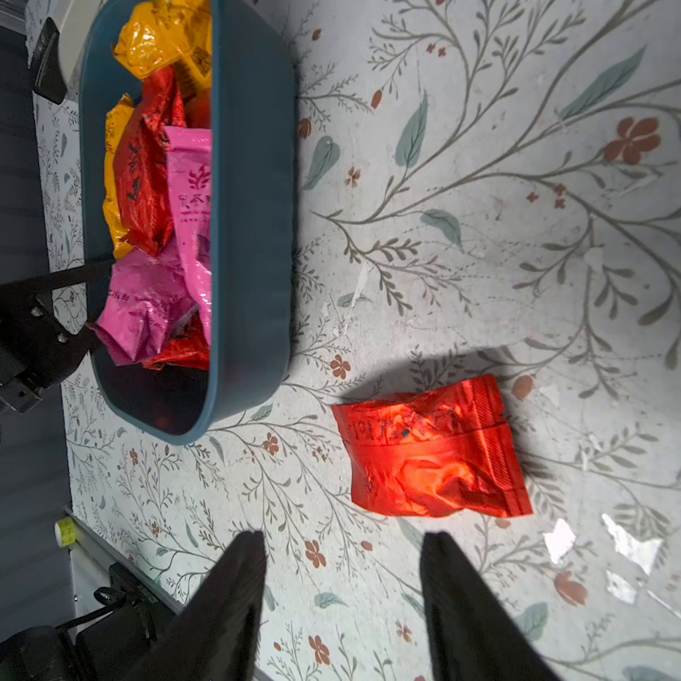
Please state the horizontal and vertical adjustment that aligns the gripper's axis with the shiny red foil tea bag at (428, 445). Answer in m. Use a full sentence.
To center the shiny red foil tea bag at (428, 445) on the tool axis, the gripper moves 0.035 m right and 0.028 m down.
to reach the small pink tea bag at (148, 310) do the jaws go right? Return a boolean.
false
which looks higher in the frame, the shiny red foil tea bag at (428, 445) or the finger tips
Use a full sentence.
The shiny red foil tea bag at (428, 445) is higher in the frame.
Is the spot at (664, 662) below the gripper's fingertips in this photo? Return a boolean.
True.
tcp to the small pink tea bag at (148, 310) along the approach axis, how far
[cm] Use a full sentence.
Along where the gripper points, the separation between its tips and the small pink tea bag at (148, 310) is 15.4 cm.
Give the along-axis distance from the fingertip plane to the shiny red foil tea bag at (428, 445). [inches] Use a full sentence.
Depth-wise, along the approach, the shiny red foil tea bag at (428, 445) lies in front of the fingers by 2.6 in.
